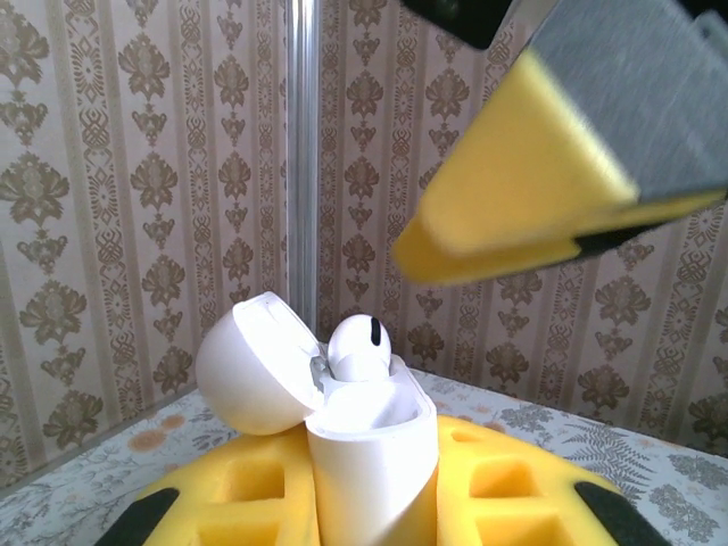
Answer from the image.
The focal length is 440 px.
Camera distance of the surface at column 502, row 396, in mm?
About 655 mm from the camera.
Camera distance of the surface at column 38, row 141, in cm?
44.7 cm, roughly.
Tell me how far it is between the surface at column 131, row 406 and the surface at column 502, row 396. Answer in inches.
About 20.6 in.
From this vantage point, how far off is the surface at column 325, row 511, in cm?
The depth is 6.5 cm.
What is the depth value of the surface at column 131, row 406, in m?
The camera is 0.595 m from the surface at column 131, row 406.
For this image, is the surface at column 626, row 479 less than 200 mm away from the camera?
nope
